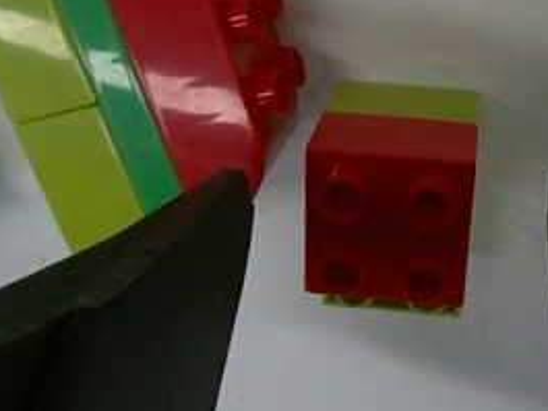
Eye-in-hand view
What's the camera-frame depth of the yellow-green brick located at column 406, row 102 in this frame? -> Around 16.9 centimeters.
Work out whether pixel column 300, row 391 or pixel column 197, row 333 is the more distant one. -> Pixel column 300, row 391.
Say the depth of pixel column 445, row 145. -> Around 15.0 centimeters.
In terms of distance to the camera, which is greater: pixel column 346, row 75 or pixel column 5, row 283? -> Pixel column 5, row 283.
